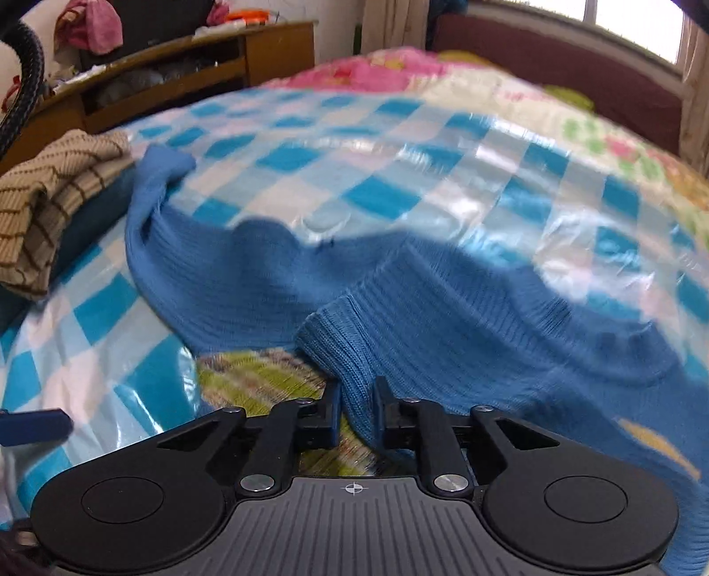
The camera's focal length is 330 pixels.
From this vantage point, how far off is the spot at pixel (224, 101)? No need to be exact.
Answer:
52cm
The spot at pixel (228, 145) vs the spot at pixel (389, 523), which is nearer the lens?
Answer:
The spot at pixel (389, 523)
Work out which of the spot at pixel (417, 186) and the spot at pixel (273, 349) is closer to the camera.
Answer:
The spot at pixel (273, 349)
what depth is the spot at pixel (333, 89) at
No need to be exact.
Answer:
56cm
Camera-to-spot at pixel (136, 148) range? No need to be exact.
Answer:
38cm
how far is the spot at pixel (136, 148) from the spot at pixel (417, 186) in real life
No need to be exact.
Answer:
42cm
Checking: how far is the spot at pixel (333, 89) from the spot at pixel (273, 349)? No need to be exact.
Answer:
60cm
